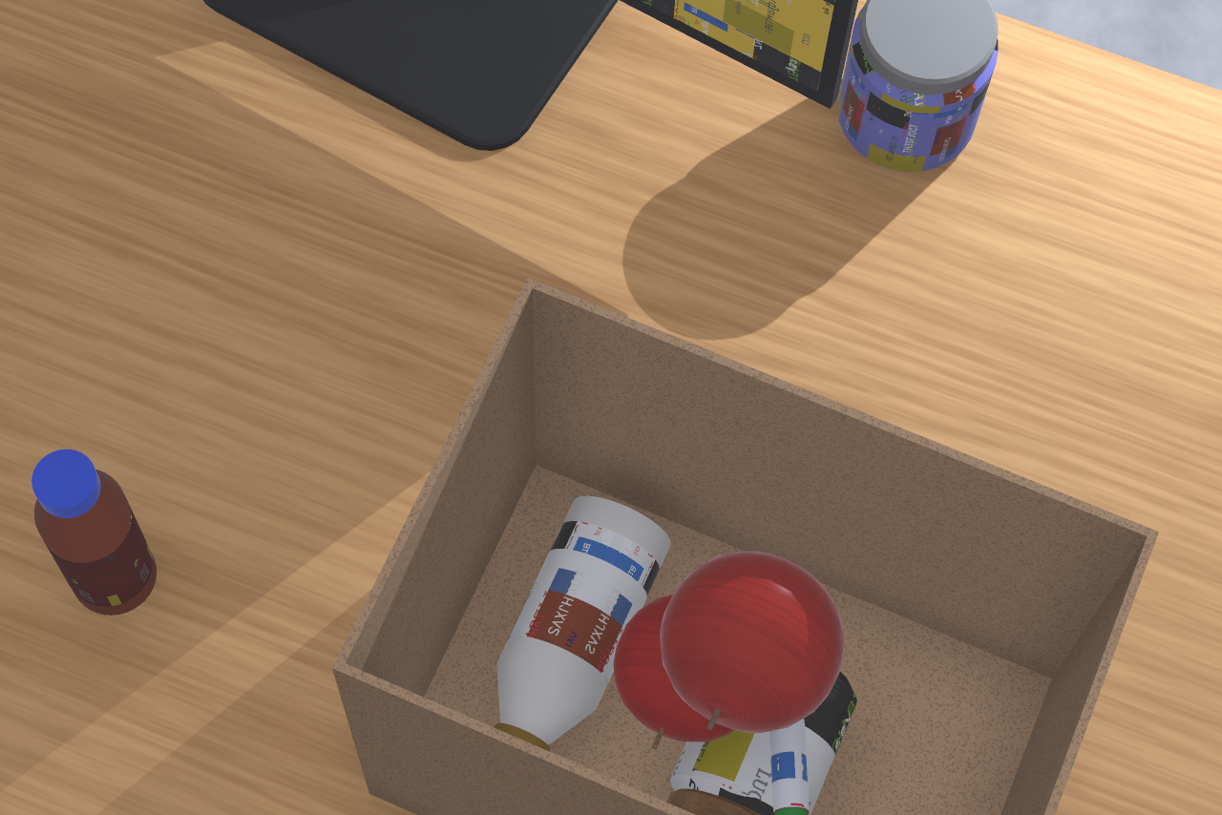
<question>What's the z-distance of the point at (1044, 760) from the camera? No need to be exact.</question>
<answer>About 4 ft.</answer>
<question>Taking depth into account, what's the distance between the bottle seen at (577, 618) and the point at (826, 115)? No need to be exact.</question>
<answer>About 1 ft.</answer>
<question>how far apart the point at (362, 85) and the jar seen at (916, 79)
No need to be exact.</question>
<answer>About 1 ft.</answer>
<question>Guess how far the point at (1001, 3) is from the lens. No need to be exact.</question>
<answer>About 8 ft.</answer>
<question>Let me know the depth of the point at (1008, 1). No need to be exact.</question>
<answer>About 8 ft.</answer>
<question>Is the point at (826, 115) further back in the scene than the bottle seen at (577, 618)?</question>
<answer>Yes.</answer>
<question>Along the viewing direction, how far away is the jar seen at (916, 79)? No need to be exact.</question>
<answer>About 4 ft.</answer>
